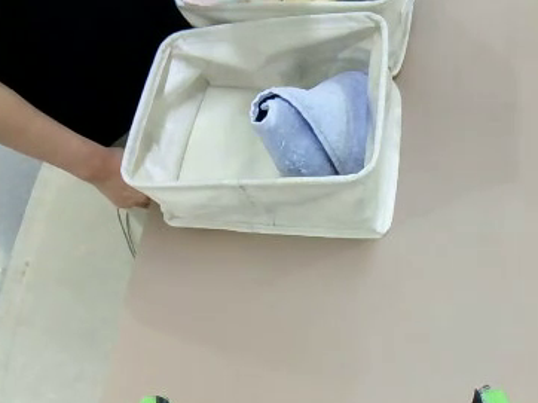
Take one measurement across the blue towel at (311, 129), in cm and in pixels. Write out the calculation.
True size ≈ 8.3 cm
Opposite edges: (309, 91), (315, 175)
Size in pixels = √((315 - 309)² + (175 - 91)²) = 84 px
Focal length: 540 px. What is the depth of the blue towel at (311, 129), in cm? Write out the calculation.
Distance from the camera = focal length × true size / size in pixels = 540 × 8.3 / 84 = 53.4 cm
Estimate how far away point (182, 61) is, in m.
0.642
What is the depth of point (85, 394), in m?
1.527
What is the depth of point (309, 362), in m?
0.577
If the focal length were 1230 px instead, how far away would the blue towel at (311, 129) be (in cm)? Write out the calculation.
Distance from the camera = focal length × true size / size in pixels = 1230 × 8.3 / 84 = 121.5 cm
